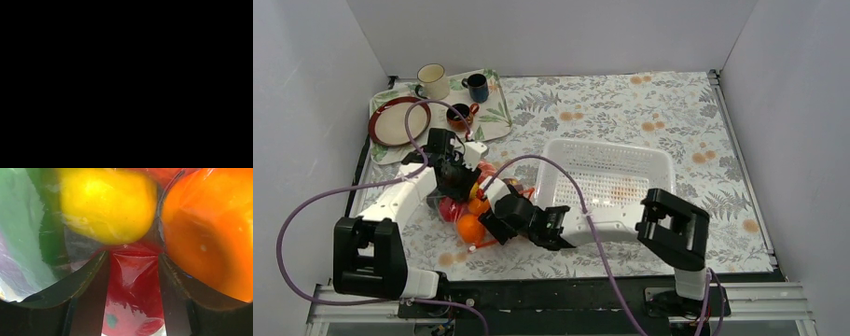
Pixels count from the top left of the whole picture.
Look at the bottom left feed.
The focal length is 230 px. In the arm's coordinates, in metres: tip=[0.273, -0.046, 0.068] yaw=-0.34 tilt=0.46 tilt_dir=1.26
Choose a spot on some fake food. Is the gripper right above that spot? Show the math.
Fake food: at (106, 205)
Spot straight below the gripper: (133, 257)
Error right in the picture ≈ -0.014 m
Error up in the picture ≈ 0.040 m
Picture right, in the arm's axes = (cos(yaw), sin(yaw)) = (cos(-0.34), sin(-0.34)) = (0.943, -0.333)
Picture up, in the arm's axes = (-sin(yaw), cos(yaw)) = (0.333, 0.943)
Move = error right * picture right + error up * picture up = -0.014 * (0.943, -0.333) + 0.040 * (0.333, 0.943) = (0.000, 0.042) m
Goal = tip + move = (0.273, -0.046) + (0.000, 0.042) = (0.273, -0.004) m
Distance to move = sqrt(0.000^2 + 0.042^2) = 0.042 m
Lined up (within 0.02 m)? 0.042 >= 0.02, so no
